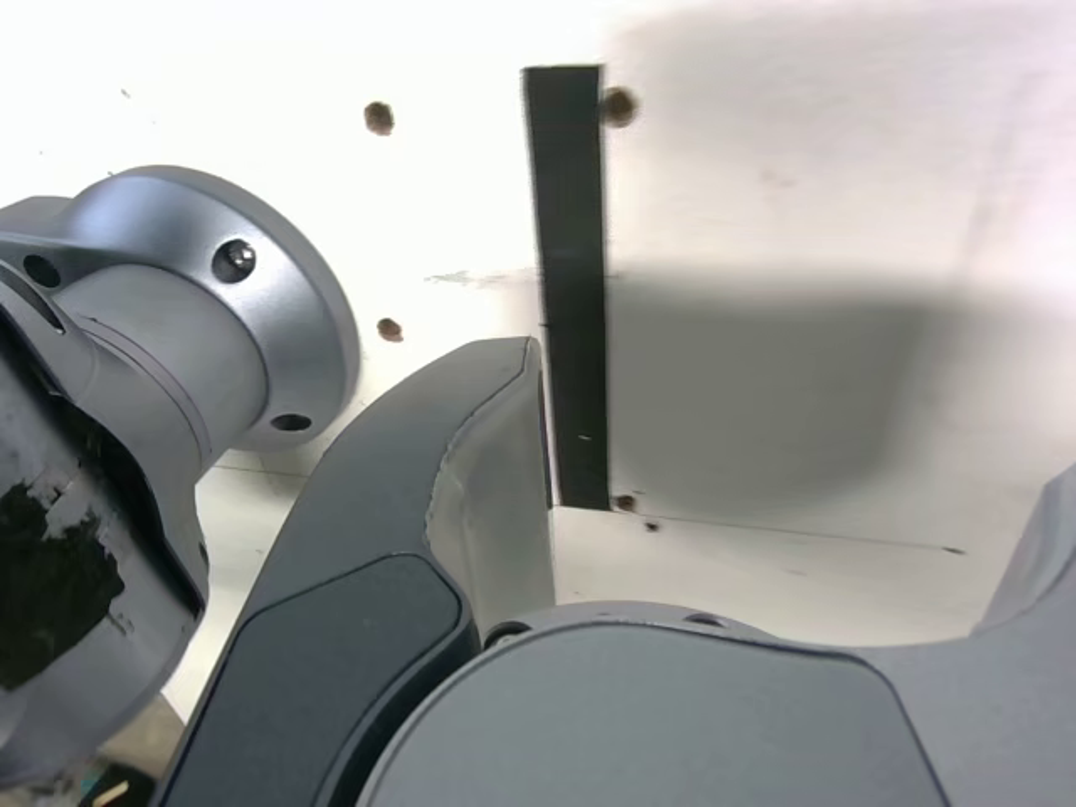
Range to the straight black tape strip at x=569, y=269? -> around 0.19 meters
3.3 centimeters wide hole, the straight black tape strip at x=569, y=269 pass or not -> yes
